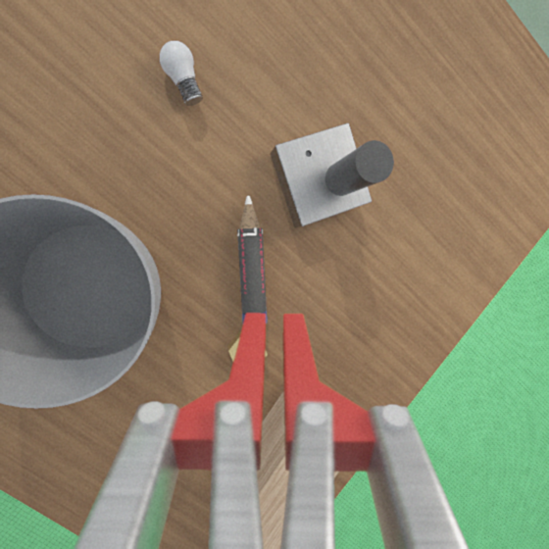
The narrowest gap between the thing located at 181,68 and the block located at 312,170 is 60mm.
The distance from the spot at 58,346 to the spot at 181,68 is 208mm.
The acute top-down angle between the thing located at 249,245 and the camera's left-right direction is 87 degrees.
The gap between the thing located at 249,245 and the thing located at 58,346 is 57mm.
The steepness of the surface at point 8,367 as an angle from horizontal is 86 degrees.
